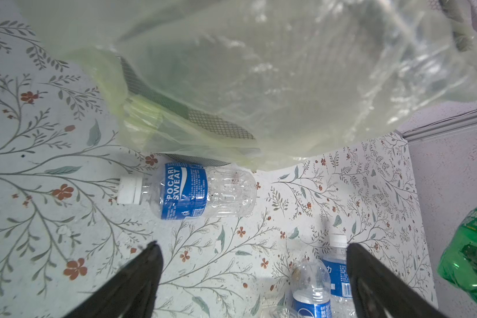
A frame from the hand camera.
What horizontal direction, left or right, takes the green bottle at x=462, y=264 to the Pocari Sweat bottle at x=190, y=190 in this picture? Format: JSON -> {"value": "left"}
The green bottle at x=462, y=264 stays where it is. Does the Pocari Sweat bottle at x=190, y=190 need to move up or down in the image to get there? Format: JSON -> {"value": "down"}
